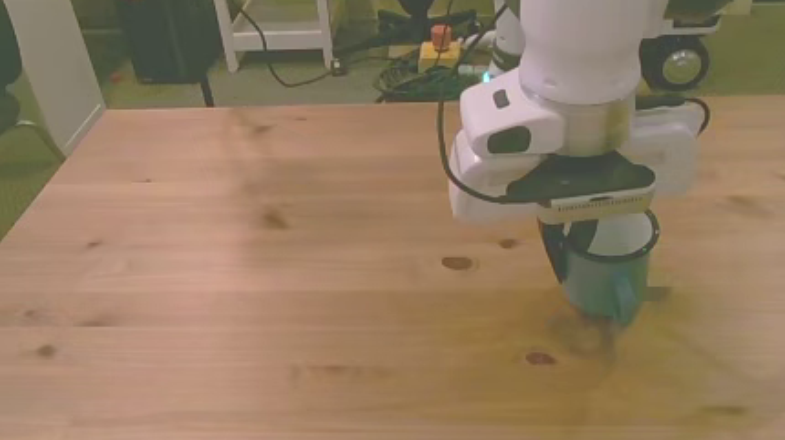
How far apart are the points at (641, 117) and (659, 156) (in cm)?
3.6
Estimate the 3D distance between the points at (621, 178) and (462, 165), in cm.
13.2
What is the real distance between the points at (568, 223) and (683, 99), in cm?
13.9
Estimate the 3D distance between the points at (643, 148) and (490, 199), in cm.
12.5
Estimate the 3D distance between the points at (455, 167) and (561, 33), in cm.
14.4
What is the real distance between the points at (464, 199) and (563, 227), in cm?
10.2
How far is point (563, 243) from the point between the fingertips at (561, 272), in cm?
5.1
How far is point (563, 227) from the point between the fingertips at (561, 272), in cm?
7.1
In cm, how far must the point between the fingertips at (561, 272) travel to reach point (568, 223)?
7.4
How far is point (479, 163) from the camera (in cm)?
53.7
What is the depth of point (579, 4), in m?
0.449
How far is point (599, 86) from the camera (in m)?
0.488
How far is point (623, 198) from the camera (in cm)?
58.7
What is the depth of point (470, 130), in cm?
53.0
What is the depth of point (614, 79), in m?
0.488
